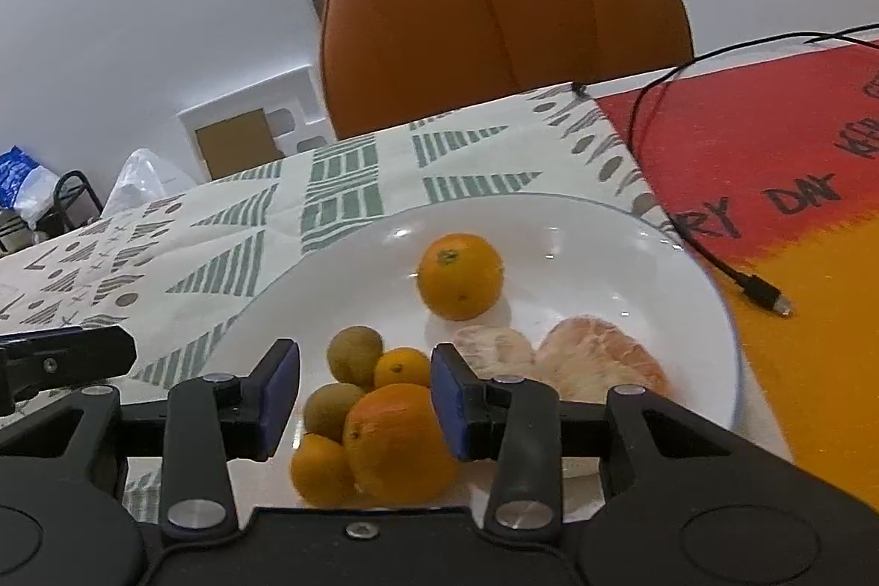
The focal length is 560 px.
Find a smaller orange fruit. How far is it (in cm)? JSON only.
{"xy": [406, 365], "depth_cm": 21.0}
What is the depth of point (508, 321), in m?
0.238
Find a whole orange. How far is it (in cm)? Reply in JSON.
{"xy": [460, 274], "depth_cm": 23.7}
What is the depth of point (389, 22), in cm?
65.9
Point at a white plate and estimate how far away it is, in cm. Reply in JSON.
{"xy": [572, 254], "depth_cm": 23.3}
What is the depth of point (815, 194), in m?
0.240
